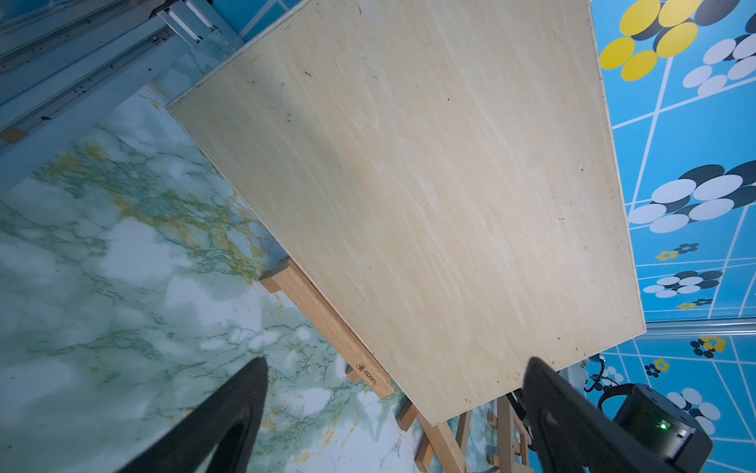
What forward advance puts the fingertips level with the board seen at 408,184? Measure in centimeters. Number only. 15
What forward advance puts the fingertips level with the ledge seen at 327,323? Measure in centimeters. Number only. 14
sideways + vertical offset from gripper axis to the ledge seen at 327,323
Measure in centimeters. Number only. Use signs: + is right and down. (-7, 13)
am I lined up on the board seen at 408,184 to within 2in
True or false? true
